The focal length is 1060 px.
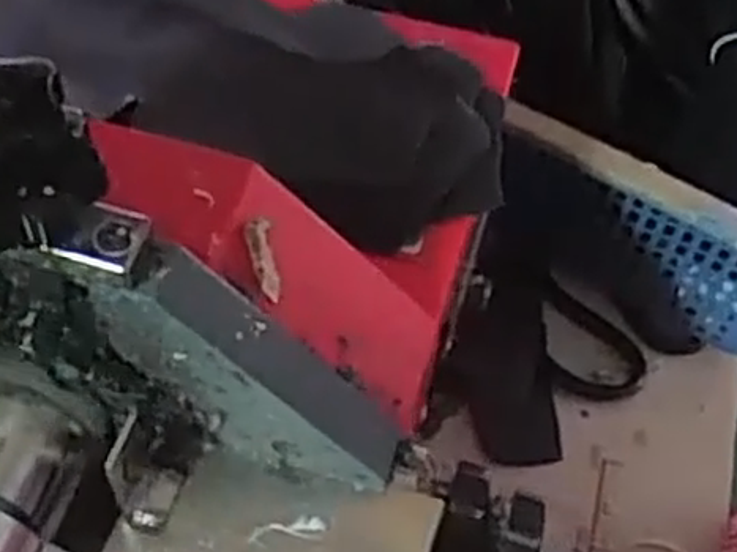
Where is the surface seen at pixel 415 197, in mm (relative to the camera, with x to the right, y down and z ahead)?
(18, -30, 411)

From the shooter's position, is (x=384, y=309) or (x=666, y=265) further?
(x=666, y=265)

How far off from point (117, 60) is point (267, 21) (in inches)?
2.69

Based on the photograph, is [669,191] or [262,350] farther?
[669,191]

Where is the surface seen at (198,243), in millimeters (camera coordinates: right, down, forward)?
(-54, -10, 330)

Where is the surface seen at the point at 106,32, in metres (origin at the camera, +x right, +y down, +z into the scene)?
(-0.109, -0.101, 0.432)

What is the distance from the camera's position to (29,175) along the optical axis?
0.268 meters

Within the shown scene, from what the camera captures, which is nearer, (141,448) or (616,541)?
(141,448)

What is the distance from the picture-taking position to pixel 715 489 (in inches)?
22.76

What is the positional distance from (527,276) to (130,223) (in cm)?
37.6

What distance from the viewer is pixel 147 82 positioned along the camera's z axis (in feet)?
1.373

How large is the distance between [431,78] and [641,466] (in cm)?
25.9

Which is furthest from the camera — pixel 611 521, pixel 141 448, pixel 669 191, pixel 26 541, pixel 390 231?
pixel 611 521

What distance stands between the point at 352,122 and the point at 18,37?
0.142 metres

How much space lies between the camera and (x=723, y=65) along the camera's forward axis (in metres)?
0.546

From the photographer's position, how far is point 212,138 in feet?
1.346

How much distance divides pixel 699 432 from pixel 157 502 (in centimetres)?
35.5

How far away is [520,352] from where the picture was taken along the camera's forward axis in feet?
2.097

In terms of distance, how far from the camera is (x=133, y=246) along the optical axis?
0.959 feet

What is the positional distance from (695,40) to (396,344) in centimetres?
27.3

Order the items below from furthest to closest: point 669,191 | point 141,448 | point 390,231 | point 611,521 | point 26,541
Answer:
point 611,521 → point 669,191 → point 390,231 → point 141,448 → point 26,541

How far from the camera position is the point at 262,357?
1.049ft

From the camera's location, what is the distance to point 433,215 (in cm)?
41.3
